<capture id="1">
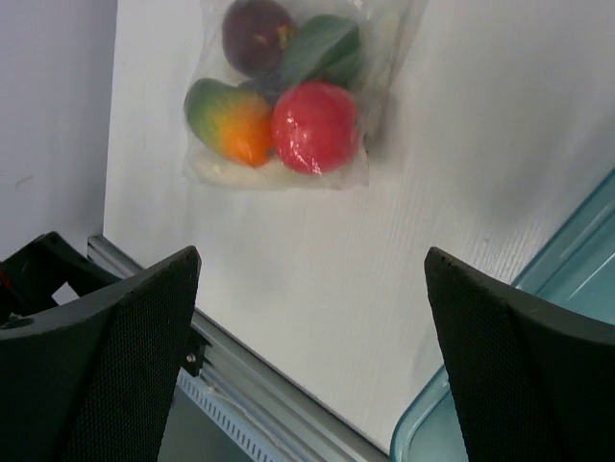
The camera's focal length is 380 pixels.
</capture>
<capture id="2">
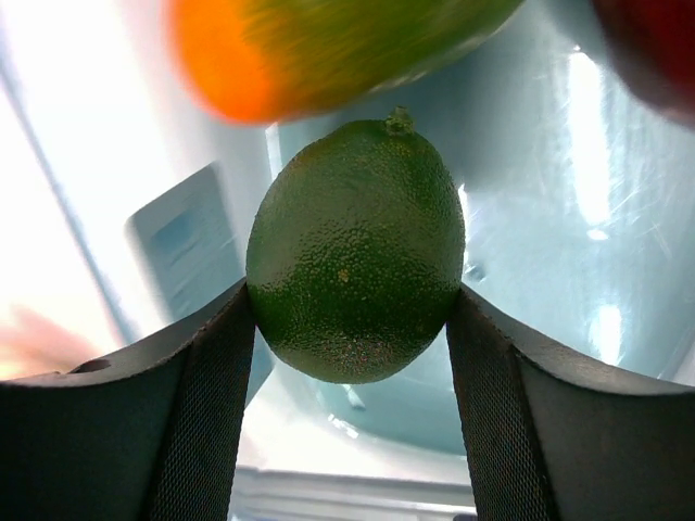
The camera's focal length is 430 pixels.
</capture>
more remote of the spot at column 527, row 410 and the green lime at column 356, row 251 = The green lime at column 356, row 251.
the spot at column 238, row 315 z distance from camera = 128 mm.
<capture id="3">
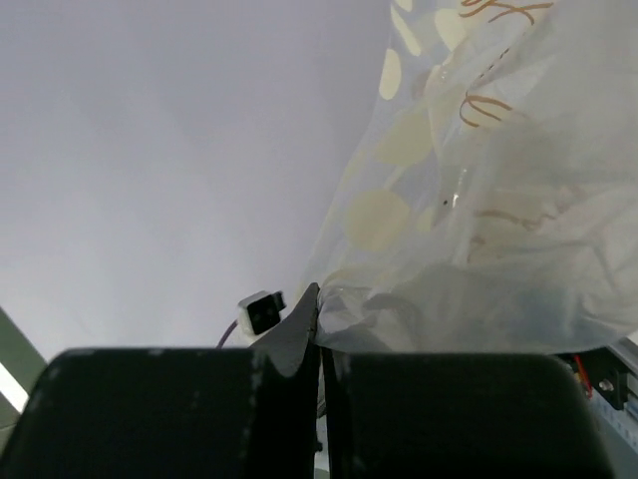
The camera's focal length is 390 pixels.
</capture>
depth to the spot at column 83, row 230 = 648 mm.
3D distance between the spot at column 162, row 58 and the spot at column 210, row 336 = 505 mm.
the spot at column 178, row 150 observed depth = 644 mm.
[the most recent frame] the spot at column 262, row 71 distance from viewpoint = 626 mm.
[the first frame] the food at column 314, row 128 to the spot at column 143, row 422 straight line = 252 mm.
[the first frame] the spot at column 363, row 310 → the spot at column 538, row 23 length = 288 mm.
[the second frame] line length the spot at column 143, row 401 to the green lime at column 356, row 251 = 59 mm.
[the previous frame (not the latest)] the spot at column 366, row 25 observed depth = 101 mm.
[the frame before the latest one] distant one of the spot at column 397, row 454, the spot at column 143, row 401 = The spot at column 397, row 454.
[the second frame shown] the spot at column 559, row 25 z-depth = 134 mm.
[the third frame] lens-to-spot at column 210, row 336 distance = 760 mm.
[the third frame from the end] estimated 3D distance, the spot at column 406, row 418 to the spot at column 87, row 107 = 748 mm.
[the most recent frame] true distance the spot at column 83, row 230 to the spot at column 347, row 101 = 498 mm.
